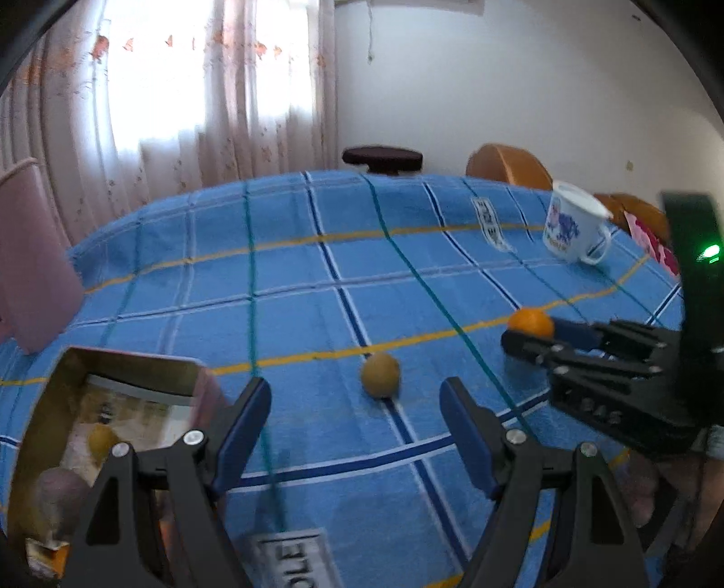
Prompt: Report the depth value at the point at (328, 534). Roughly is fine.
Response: 10 cm

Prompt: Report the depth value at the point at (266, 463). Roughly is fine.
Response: 13 cm

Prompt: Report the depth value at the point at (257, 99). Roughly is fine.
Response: 112 cm

